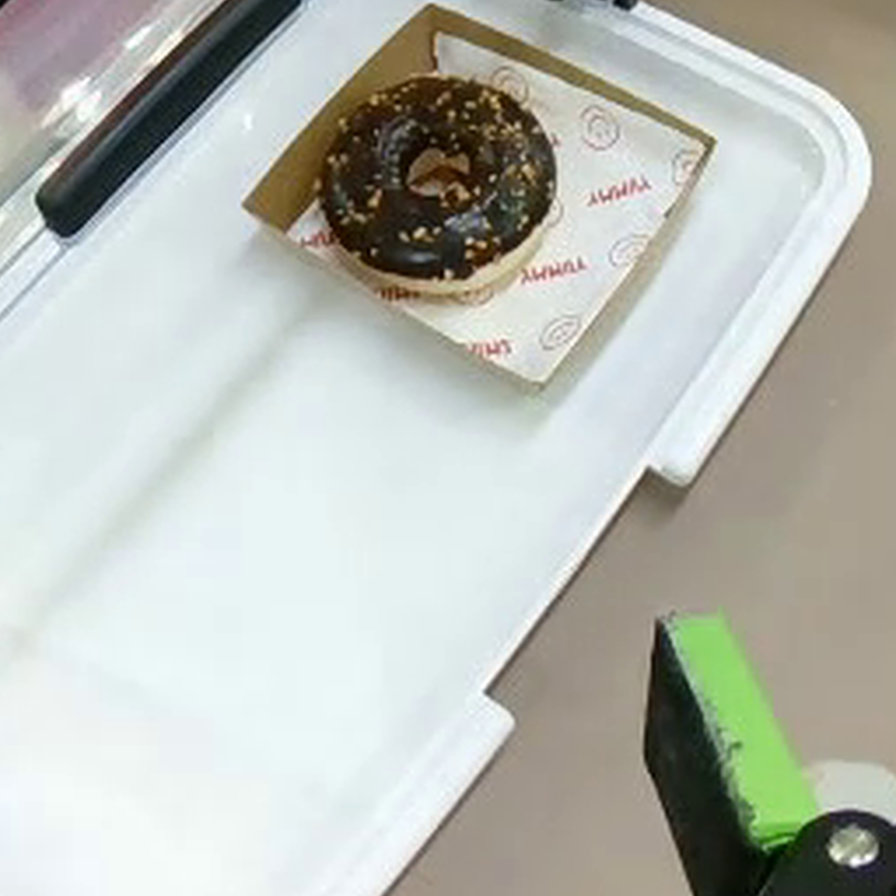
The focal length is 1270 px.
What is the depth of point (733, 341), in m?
0.44
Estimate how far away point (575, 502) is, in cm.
44.0
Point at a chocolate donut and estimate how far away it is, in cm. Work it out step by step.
Location: (435, 183)
Opposite edges: (330, 147), (545, 219)
Span in the image = sqrt((545 - 330)^2 + (219 - 147)^2) = 227 px
Actual span ≈ 9.1 cm
Depth = focal length * actual span / span in the image = 1270 * 9.1 / 227 = 50.9 cm
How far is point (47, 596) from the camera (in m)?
0.46
